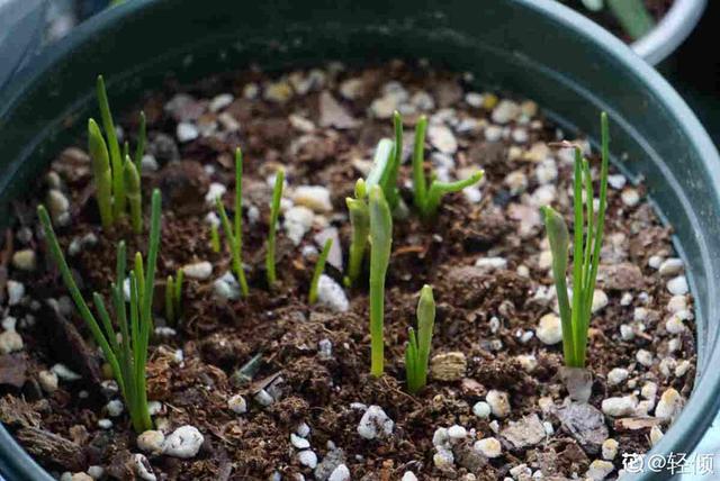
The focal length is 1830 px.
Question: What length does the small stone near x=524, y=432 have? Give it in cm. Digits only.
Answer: 1.0

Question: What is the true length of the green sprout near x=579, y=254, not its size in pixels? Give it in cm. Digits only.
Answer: 6.1

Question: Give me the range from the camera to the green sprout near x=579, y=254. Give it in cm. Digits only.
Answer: 43.2

